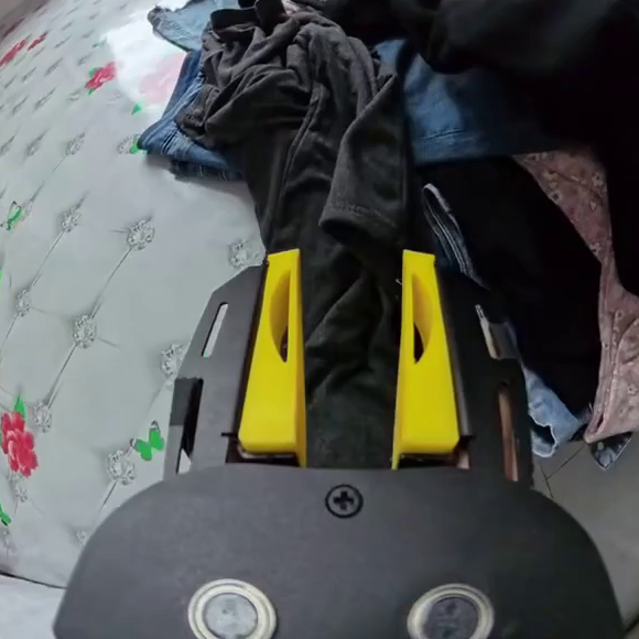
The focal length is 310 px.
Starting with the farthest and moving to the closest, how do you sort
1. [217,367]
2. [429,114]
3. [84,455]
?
1. [84,455]
2. [429,114]
3. [217,367]

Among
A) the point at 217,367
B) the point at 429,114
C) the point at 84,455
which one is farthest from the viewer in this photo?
the point at 84,455

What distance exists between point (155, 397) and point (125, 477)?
0.088 meters

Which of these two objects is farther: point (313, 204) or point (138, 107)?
point (138, 107)

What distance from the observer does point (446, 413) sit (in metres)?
0.067

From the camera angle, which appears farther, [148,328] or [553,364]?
[148,328]

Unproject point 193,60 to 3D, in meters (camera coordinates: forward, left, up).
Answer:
(0.301, 0.178, 0.338)

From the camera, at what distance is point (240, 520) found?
0.162ft

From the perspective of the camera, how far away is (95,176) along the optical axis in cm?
30.1

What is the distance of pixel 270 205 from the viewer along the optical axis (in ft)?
0.830

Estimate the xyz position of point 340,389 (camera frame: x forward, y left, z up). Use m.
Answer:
(0.247, -0.017, -0.056)

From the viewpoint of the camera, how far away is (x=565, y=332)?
8.04 inches

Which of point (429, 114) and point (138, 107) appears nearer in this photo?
point (429, 114)

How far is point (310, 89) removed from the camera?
0.768ft

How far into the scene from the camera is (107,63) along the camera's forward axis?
349mm

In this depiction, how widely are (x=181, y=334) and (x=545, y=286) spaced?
0.309m

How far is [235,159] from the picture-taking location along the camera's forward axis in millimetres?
261

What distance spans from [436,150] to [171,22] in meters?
0.546

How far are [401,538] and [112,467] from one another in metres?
0.307

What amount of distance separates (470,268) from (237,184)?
23.6 cm

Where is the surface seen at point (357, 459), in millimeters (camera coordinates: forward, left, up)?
(239, -29, -114)

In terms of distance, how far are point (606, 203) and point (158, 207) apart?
42.6cm

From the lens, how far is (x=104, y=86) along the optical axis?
336 millimetres
